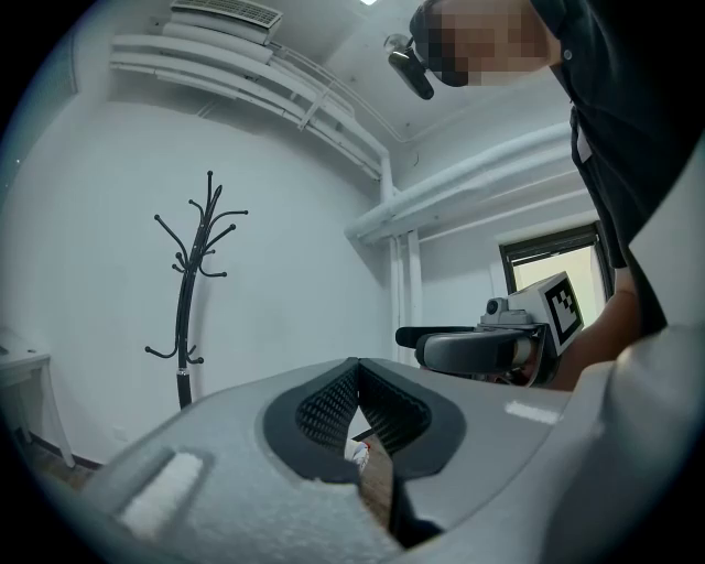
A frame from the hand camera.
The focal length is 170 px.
Find the depth of the point at (x=371, y=136).
Answer: 116 centimeters.
Looking at this photo, what's the depth of the point at (x=353, y=229)?
Answer: 142 centimeters.
How much distance lies between the point at (x=283, y=214) and the point at (x=337, y=217), point to point?
Answer: 50 centimeters.
what is distance of the point at (x=371, y=210) to the camera
Answer: 125 centimeters.
Estimate how far from the lens the point at (x=390, y=175) is.
Answer: 123 centimeters.
Check whether the distance from the camera to the point at (x=290, y=286) is below 300 centimeters. Answer yes or no.
Answer: Yes.
The point at (x=283, y=214) closer than the point at (x=337, y=217)? Answer yes or no.
Answer: Yes.
